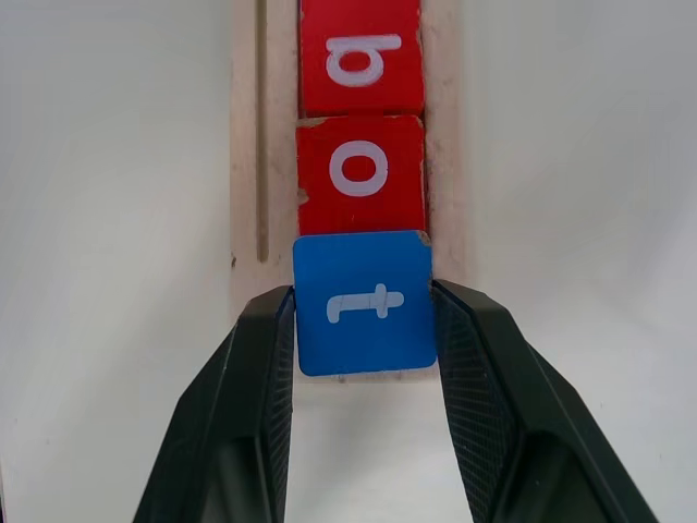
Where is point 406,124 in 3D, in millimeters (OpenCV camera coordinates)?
(16, -35, 108)

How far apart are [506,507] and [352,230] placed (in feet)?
0.209

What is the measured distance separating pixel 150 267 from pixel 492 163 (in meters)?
0.103

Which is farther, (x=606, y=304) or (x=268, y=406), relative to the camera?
(x=606, y=304)

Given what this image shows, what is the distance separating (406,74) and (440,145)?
0.021m

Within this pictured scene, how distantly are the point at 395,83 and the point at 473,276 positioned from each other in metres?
0.055

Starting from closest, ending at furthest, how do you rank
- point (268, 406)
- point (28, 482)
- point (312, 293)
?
point (268, 406)
point (312, 293)
point (28, 482)

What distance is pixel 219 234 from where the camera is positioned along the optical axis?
0.125 metres

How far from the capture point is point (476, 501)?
2.83 inches

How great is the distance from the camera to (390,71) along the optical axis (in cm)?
11.0

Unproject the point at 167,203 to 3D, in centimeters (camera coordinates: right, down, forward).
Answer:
(-5.2, -1.7, 12.8)

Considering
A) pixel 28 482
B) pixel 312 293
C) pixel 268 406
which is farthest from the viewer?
pixel 28 482

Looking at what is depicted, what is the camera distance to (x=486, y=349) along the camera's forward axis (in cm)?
6.7

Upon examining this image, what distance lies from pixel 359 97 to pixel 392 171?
2.2cm

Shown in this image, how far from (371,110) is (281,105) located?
0.028m

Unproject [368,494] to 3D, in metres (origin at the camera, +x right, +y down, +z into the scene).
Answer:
(0.006, 0.056, 0.103)

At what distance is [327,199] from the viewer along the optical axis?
0.342 ft

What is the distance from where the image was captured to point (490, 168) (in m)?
0.117

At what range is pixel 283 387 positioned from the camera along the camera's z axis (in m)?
0.073

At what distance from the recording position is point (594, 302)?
4.59 inches

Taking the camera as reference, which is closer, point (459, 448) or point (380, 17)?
point (459, 448)

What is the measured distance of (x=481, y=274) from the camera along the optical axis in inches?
4.55
